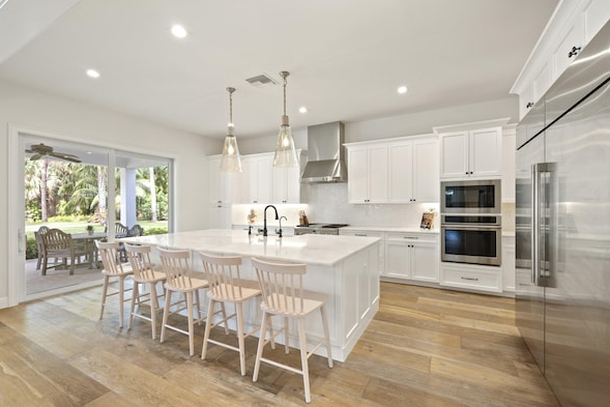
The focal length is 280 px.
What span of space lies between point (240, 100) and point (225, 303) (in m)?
2.92

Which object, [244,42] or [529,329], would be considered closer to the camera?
[529,329]

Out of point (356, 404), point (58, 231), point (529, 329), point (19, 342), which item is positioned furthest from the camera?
point (58, 231)

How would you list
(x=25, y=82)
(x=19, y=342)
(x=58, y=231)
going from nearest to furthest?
1. (x=19, y=342)
2. (x=25, y=82)
3. (x=58, y=231)

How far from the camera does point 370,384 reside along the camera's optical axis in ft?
6.57

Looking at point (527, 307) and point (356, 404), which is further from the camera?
point (527, 307)

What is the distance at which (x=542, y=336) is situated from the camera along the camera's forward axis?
1977 millimetres

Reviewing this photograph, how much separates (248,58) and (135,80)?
163 cm

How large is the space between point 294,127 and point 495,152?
360 cm

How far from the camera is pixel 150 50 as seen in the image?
2.86 metres

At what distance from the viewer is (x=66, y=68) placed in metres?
3.24

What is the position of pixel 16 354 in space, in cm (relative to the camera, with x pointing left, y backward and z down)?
(256, -245, 134)

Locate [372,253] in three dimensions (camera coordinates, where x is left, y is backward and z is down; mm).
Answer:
(-757, -3053, 557)

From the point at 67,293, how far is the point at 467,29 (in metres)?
6.05

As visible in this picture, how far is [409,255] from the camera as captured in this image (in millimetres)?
4348

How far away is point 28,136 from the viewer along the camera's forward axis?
389 centimetres

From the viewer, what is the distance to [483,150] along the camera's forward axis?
3908 mm

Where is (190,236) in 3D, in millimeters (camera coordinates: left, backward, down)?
(1513, -3664, 442)

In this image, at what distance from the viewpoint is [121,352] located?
247 centimetres

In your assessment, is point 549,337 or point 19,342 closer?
point 549,337

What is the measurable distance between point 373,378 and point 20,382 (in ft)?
8.75

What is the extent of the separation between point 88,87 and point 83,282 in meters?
2.96

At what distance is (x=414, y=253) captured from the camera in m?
4.31
